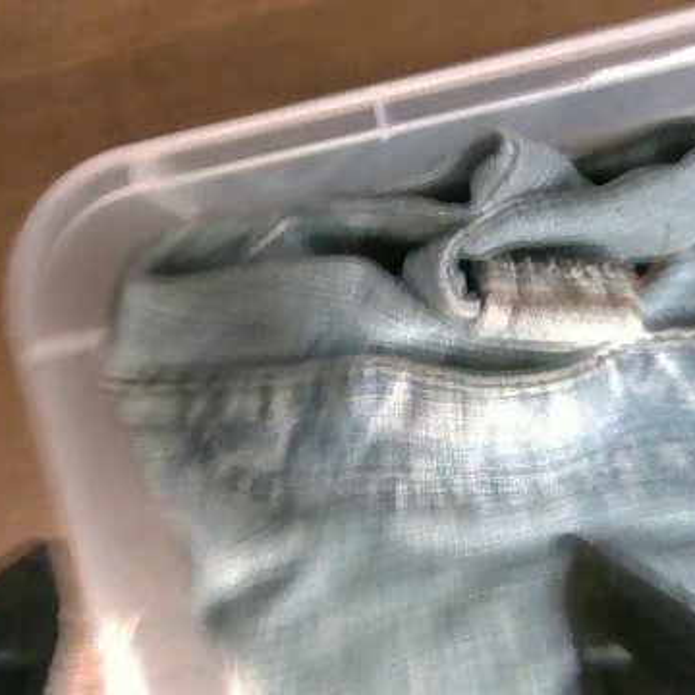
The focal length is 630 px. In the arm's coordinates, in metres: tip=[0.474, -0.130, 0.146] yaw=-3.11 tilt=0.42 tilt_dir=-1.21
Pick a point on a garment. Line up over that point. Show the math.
Garment: at (419, 394)
Spot straight below the gripper: (336, 494)
Gap right in the image ≈ 0.018 m
Gap up in the image ≈ 0.022 m
Image right, in the arm's axes = (cos(yaw), sin(yaw)) = (cos(-3.11), sin(-3.11)) = (-1.000, -0.032)
Image up, in the arm's axes = (-sin(yaw), cos(yaw)) = (0.032, -1.000)
Move = gap right × image right + gap up × image up = 0.018 × (-1.000, -0.032) + 0.022 × (0.032, -1.000) = (-0.017, -0.023) m
Goal = tip + move = (0.474, -0.130) + (-0.017, -0.023) = (0.457, -0.153) m
Length of the move = √((-0.017)² + (-0.023)²) = 0.029 m
Already lined up (within 0.02 m)? 0.029 ≥ 0.02, so no
